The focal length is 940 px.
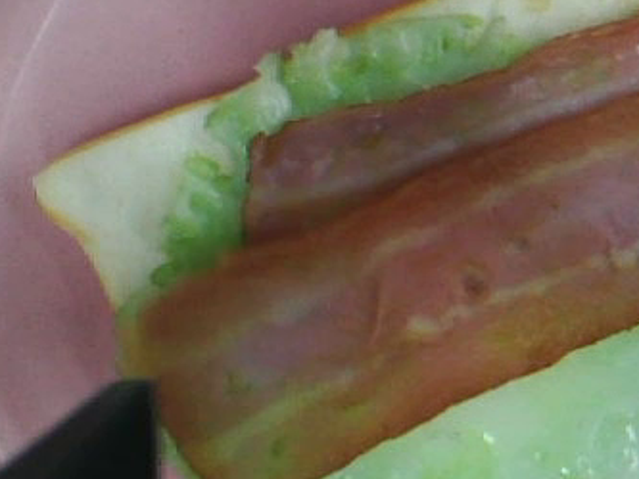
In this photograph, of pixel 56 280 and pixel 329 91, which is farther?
pixel 56 280

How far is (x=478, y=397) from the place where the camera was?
17.6 centimetres

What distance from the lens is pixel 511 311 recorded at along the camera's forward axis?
17.0 centimetres

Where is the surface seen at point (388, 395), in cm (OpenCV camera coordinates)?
(1.2, 2.8, 17.0)

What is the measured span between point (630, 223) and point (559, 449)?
0.149ft

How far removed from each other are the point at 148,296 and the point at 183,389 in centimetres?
1.7

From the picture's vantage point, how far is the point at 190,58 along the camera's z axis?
0.628 ft

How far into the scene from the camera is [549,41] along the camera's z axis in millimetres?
171

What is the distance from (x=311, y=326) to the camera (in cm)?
16.7

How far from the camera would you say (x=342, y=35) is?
0.172 metres

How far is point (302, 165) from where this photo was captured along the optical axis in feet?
0.544

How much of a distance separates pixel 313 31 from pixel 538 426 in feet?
0.296

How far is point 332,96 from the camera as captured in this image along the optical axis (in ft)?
0.554

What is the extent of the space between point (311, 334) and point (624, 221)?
60mm

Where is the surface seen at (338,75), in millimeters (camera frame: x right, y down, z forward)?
(3, -29, 169)

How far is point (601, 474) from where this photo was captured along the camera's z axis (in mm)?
181

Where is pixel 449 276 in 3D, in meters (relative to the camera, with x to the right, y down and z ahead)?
(0.023, 0.007, 0.168)

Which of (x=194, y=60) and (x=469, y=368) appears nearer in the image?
(x=469, y=368)

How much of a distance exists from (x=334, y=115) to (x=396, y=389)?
0.050m

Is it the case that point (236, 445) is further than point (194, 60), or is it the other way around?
point (194, 60)

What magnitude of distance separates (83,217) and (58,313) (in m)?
0.029
